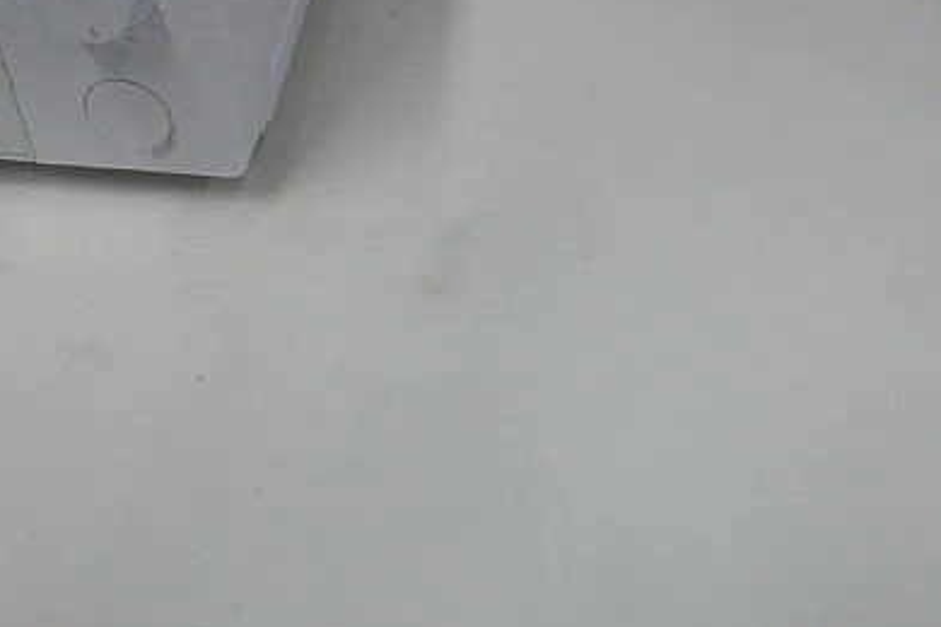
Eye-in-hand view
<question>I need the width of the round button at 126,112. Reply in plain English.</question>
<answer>Somewhere near 3 cm.</answer>
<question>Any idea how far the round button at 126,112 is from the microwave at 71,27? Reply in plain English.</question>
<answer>Close to 5 cm.</answer>
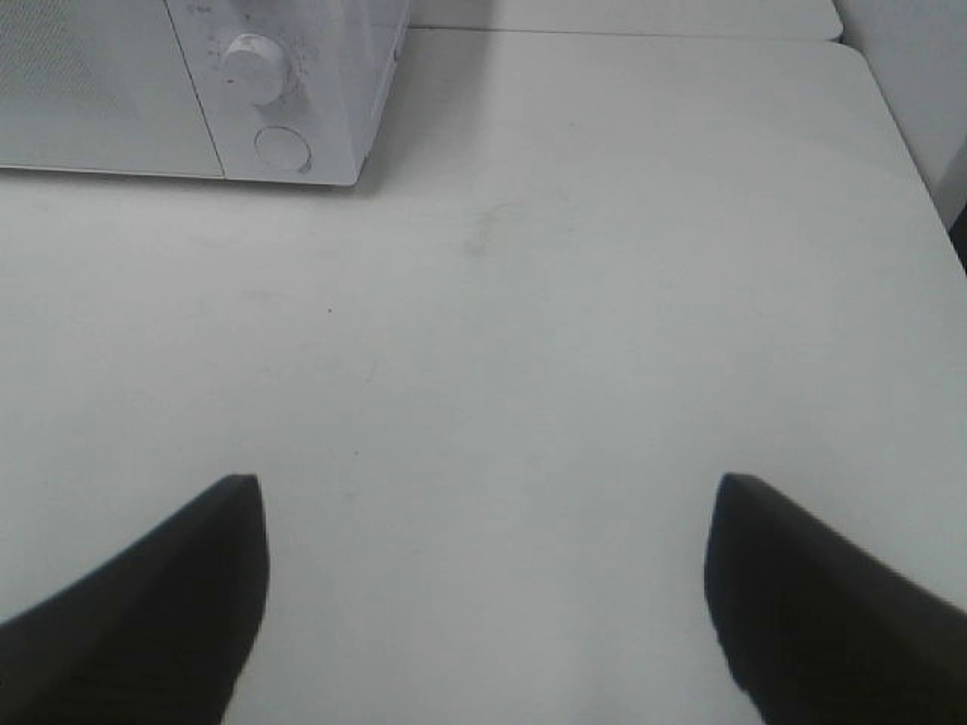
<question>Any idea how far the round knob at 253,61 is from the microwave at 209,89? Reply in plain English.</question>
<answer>Close to 5 cm.</answer>
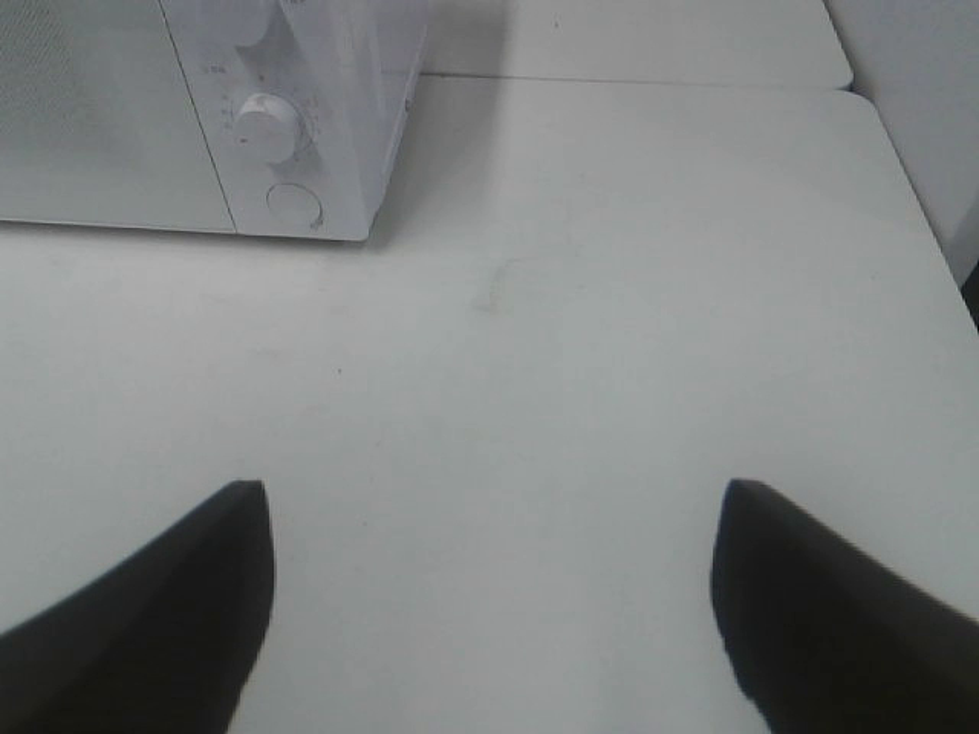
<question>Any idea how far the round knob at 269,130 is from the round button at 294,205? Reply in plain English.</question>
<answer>Close to 7 cm.</answer>
